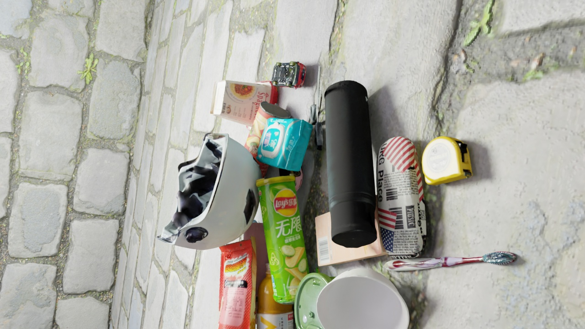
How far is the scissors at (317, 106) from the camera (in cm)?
70.7
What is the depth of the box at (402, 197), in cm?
55.7
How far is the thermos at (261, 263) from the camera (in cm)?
86.7
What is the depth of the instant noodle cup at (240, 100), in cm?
95.0
